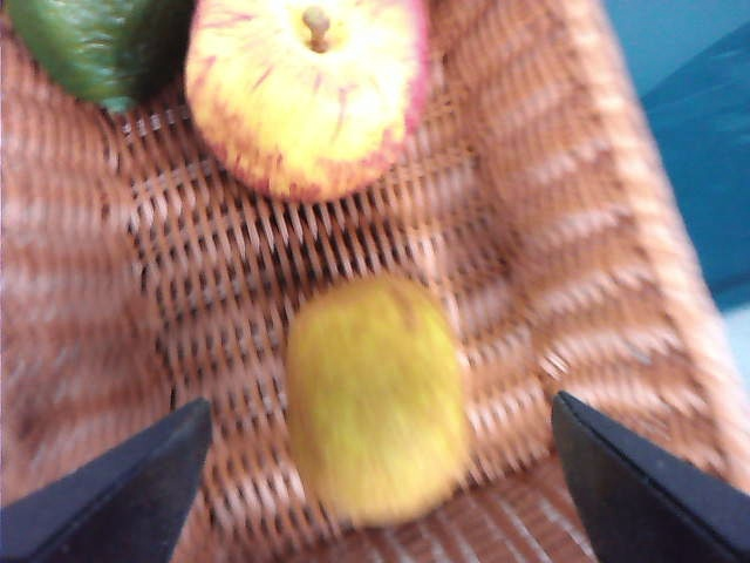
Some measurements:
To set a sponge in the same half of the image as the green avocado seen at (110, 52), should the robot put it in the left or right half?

left

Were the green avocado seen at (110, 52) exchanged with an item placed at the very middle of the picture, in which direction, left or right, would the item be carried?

left

